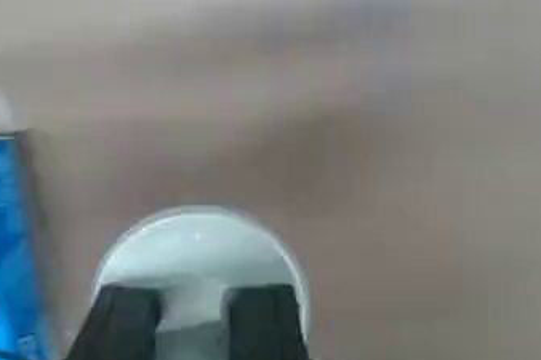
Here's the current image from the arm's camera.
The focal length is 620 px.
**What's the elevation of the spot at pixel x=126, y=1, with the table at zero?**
Approx. 0.0 inches.

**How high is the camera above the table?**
Approx. 14.6 inches.

